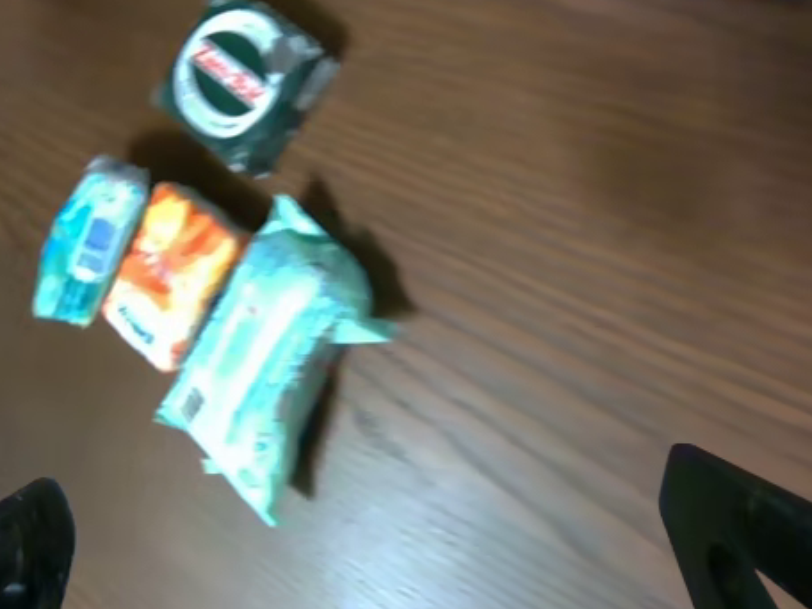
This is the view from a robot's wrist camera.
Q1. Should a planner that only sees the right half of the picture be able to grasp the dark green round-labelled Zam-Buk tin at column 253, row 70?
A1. no

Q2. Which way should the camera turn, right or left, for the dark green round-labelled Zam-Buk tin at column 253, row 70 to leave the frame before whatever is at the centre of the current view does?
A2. right

